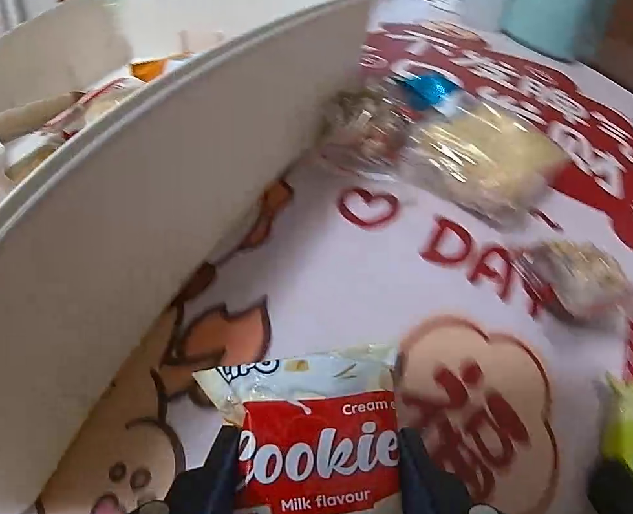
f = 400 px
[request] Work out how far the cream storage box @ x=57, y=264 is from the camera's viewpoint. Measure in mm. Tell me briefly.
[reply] The cream storage box @ x=57, y=264 lies at roughly 84 millimeters from the camera.
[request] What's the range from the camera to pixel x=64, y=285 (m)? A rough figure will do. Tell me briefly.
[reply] Pixel x=64, y=285 lies at roughly 0.09 meters from the camera.
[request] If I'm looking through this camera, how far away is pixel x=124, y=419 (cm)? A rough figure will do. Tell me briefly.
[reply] The depth of pixel x=124, y=419 is 12 centimeters.
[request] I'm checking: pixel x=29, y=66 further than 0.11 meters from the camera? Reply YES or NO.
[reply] YES
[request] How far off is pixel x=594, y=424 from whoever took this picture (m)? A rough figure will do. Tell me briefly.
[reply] Measured from the camera, pixel x=594, y=424 is 0.12 meters away.
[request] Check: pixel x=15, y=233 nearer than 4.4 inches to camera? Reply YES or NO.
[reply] YES
